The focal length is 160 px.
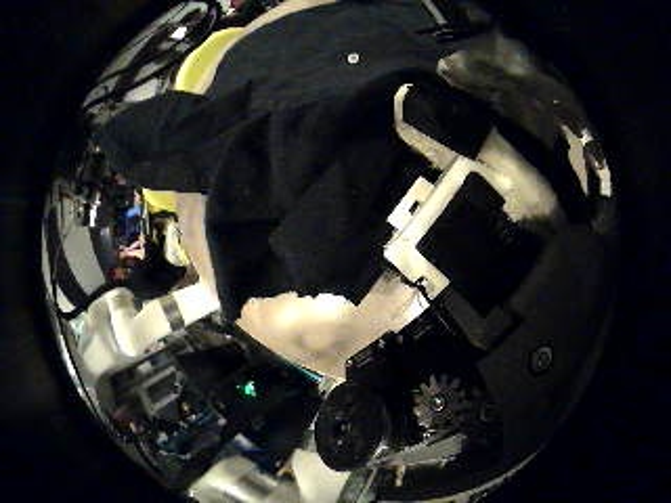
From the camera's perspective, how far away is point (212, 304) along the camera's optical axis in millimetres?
361

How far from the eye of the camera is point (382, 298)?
0.142 m

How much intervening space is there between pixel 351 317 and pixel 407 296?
0.207 ft

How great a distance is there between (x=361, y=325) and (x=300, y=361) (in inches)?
5.18

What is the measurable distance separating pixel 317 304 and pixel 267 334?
0.417 feet

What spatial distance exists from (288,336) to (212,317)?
1.247ft

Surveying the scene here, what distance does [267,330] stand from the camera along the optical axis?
0.222 m

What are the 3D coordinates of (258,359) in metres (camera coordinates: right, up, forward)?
(-0.180, -0.283, 0.324)

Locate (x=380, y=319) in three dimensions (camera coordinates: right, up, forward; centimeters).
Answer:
(5.0, -7.3, 14.6)

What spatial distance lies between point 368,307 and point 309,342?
0.104 metres

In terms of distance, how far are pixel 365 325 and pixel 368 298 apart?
0.109ft

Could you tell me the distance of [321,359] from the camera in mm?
189

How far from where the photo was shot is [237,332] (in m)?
0.385

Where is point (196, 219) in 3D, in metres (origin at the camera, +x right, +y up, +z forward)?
(-0.279, 0.059, 0.262)

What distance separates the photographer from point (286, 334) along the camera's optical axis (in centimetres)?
20.6

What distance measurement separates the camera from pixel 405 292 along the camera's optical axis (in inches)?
5.21

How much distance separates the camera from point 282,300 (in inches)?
7.66

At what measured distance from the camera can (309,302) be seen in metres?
0.177
